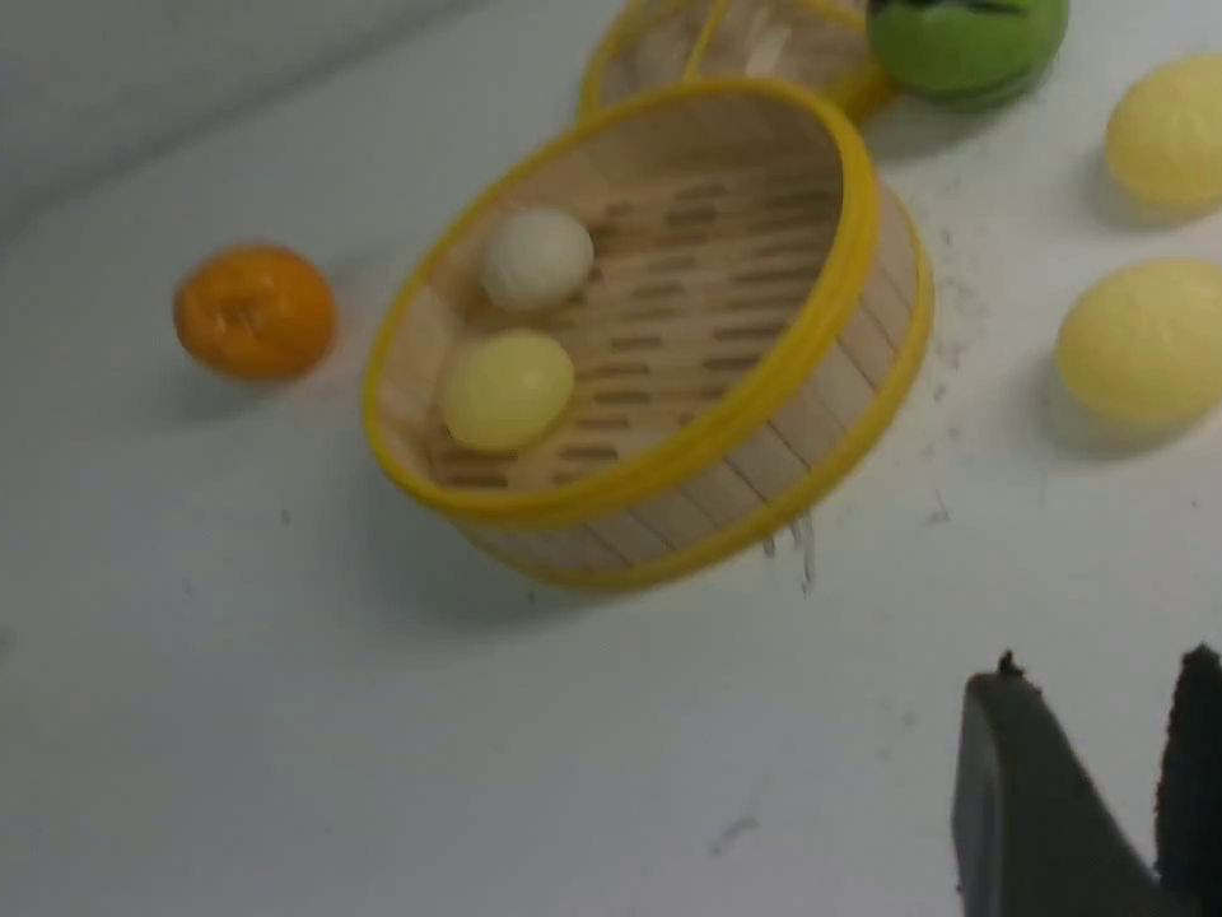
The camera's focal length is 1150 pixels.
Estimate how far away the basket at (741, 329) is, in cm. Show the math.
Real span ≈ 19.1 cm
Opposite edges: (419, 499), (883, 189)
Span in pixels = √((883 - 419)² + (499 - 189)²) = 558 px
Distance = focal length · real span / span in pixels = 1150 · 19.1 / 558 = 39.4 cm
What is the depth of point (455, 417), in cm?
44.4
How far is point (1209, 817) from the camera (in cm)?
10.6
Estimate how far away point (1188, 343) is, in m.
0.32
